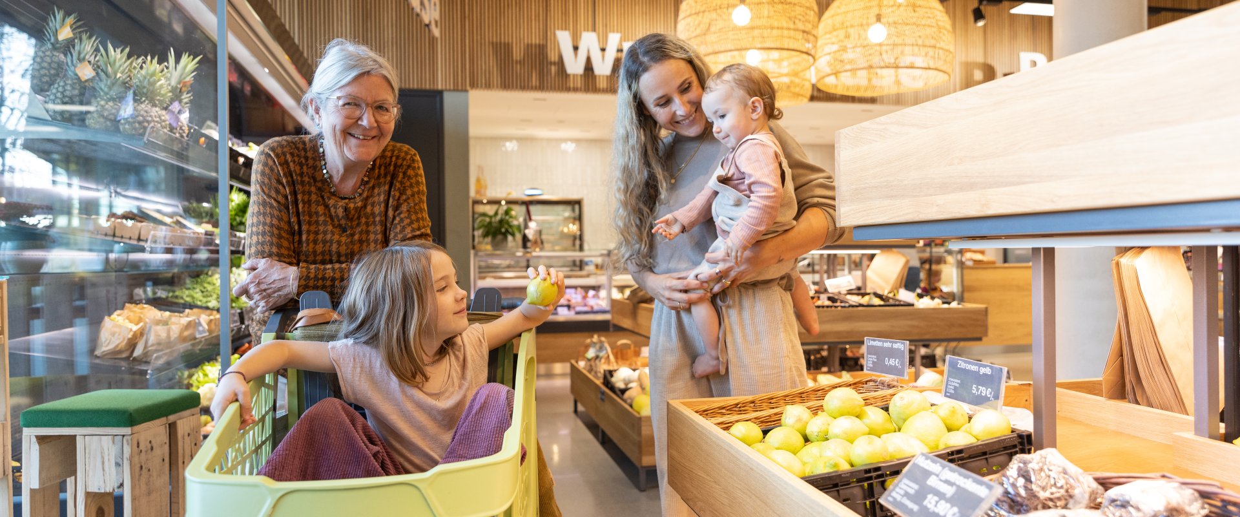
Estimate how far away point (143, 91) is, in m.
2.648
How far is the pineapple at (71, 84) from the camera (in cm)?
222.3
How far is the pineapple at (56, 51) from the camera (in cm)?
210.5
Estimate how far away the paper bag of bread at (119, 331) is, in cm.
252.1
